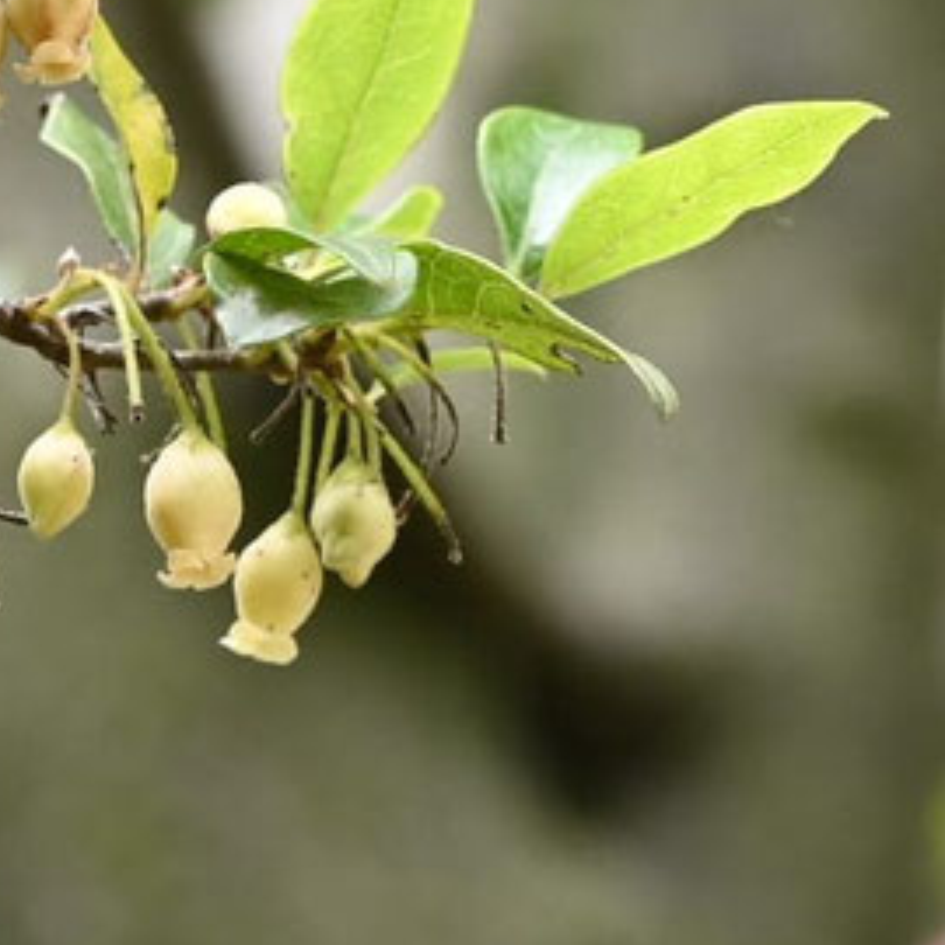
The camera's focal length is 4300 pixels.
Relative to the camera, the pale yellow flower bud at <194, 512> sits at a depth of 28.6 centimeters.
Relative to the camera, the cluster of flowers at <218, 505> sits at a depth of 28.6 centimeters.
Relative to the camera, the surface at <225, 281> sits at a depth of 28.2 centimeters.
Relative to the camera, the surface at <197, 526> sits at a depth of 28.6 centimeters.
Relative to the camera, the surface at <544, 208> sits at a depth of 31.8 centimeters.
